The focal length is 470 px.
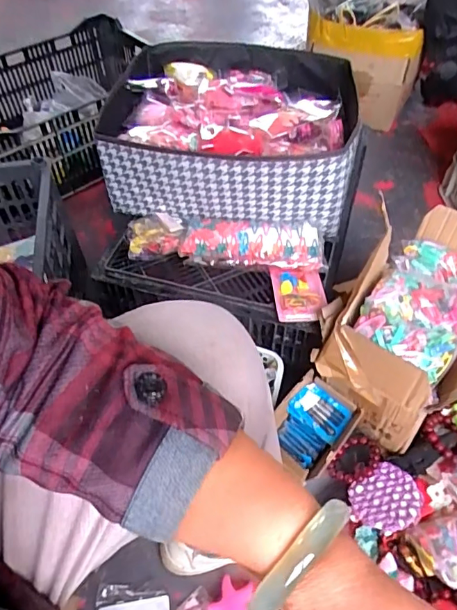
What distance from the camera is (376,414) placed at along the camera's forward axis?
0.687m

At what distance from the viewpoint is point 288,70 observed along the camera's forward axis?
2.890 ft

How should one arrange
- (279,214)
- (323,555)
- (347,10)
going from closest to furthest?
1. (323,555)
2. (279,214)
3. (347,10)

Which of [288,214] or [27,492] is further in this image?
[288,214]

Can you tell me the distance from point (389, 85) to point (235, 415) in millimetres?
1267

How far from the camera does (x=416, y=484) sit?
69.3 cm

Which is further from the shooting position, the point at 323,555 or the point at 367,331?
the point at 367,331

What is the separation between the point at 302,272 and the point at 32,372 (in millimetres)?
556

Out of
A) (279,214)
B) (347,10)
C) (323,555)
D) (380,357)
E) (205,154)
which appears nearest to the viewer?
(323,555)

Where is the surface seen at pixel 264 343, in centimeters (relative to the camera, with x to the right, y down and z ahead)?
(6.0, 6.5, 80.0)

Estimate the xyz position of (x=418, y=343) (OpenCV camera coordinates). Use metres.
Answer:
(0.246, 0.049, 0.616)

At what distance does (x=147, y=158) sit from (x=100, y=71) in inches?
40.77

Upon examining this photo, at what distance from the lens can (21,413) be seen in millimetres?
271

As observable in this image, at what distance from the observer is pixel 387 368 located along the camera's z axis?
2.007 feet

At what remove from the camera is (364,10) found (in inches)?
47.57

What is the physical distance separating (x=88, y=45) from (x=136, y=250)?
3.226 feet

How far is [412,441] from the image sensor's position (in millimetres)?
744

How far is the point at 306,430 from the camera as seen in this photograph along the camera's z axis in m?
0.713

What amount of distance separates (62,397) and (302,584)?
0.512 feet

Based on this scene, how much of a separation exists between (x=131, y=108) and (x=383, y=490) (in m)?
0.758

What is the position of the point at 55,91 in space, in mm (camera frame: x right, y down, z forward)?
(-510, -628, 1375)

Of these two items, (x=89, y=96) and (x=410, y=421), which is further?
(x=89, y=96)

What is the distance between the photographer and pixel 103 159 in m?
0.762
